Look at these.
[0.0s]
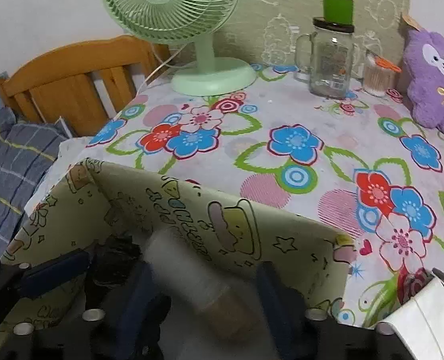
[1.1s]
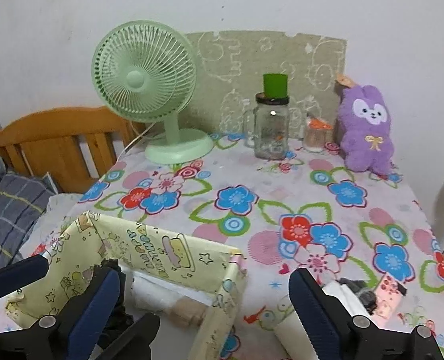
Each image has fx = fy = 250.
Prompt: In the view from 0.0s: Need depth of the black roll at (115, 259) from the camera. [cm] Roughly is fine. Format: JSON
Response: {"estimate_cm": 15}

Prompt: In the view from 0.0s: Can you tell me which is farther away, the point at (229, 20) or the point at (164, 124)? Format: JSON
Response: {"estimate": "point at (229, 20)"}

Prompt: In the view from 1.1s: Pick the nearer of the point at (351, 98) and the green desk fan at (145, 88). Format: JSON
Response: {"estimate": "green desk fan at (145, 88)"}

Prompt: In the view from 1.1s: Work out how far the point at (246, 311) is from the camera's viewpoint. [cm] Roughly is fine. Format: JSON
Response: {"estimate_cm": 25}

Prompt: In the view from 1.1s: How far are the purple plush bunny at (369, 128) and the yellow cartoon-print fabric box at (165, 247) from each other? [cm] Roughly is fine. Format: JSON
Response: {"estimate_cm": 48}

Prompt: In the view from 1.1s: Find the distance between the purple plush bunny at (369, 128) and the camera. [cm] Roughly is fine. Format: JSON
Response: {"estimate_cm": 46}

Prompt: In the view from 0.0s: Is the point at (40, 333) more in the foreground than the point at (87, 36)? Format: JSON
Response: {"estimate": true}

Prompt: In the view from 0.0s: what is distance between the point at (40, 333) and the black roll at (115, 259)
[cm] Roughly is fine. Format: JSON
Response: {"estimate_cm": 9}

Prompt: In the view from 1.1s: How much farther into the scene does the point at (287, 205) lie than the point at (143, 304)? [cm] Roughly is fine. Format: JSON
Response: {"estimate_cm": 17}

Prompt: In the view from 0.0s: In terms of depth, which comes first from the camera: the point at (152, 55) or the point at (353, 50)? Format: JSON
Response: {"estimate": "point at (353, 50)"}

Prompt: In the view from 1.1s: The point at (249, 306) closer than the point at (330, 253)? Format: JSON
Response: {"estimate": true}

